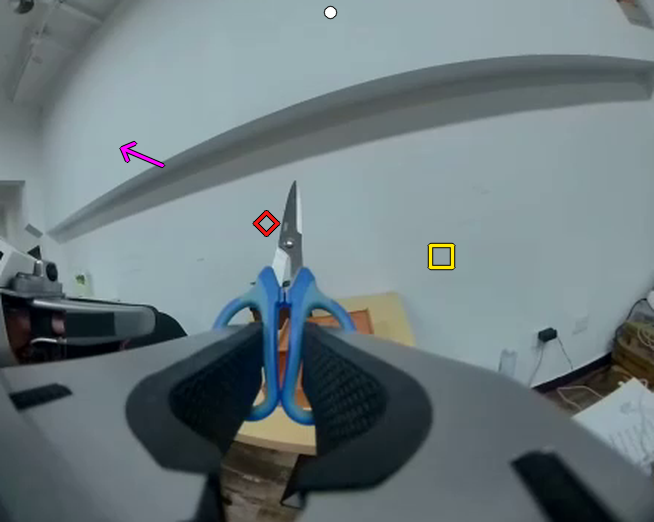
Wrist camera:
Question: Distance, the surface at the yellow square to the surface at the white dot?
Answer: roughly 101.5cm

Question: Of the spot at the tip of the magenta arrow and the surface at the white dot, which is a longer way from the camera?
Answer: the spot at the tip of the magenta arrow

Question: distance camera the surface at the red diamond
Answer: roughly 94.1cm

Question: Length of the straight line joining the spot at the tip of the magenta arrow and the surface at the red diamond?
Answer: roughly 99.2cm

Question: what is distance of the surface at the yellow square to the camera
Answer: roughly 84.5cm

